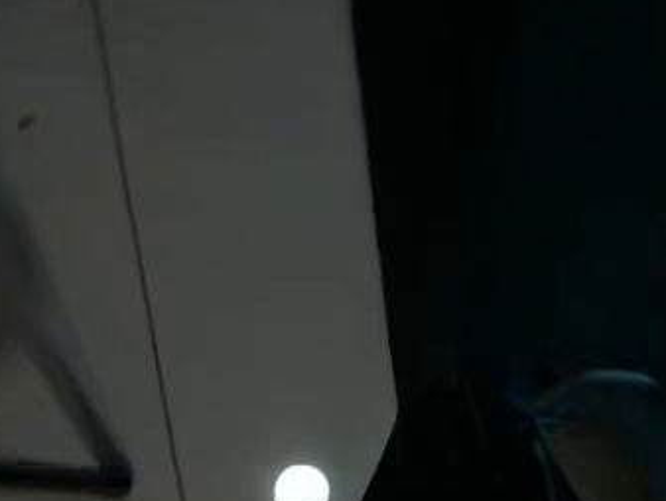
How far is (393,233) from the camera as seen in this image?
2.136 feet

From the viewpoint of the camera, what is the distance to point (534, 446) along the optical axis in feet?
0.250

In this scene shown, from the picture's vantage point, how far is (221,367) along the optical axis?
26.21 inches

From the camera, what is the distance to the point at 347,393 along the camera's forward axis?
662mm

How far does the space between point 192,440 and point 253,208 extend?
20.3 cm

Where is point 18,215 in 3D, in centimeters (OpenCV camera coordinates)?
(-25.3, -2.7, 66.1)

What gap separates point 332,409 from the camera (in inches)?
26.13

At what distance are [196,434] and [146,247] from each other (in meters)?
0.162

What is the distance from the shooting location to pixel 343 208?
0.654m

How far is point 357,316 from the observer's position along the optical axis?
2.160 feet

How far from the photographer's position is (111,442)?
66.9 cm

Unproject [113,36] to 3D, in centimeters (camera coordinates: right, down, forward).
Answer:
(-17.3, -16.8, 65.3)

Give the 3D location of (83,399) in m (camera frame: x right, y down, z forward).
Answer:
(-0.207, 0.125, 0.667)

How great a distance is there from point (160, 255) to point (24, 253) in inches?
4.28

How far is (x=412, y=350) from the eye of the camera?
655 mm

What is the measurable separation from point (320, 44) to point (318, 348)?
246 mm

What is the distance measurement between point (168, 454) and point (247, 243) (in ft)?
0.627

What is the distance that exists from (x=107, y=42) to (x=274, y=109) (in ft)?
0.465
